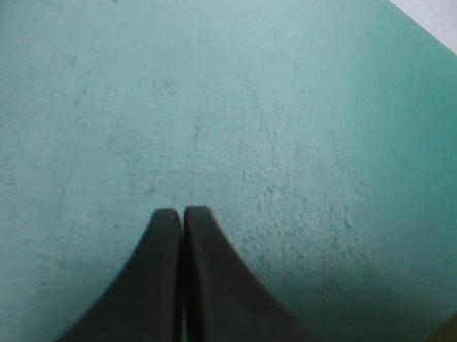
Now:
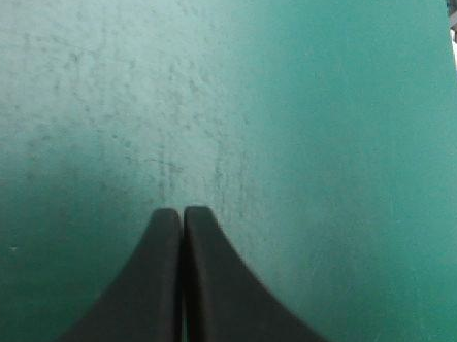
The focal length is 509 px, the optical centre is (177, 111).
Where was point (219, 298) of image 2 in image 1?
on the gripper
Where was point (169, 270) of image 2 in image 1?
on the gripper
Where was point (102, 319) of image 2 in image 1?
on the gripper
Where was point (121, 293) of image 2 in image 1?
on the gripper
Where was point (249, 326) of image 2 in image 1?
on the gripper
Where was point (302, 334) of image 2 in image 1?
on the gripper
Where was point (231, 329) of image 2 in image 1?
on the gripper
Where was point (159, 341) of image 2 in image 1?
on the gripper
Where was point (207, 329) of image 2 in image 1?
on the gripper
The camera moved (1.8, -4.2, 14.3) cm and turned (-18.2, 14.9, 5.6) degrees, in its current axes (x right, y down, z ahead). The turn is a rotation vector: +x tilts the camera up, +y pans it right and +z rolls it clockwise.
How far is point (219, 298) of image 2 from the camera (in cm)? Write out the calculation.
In image 1: it moves with the camera, so can't triangulate
Depth ≈ 7.9 cm
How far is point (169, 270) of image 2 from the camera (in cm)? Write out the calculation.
In image 1: it moves with the camera, so can't triangulate
Depth ≈ 8.9 cm
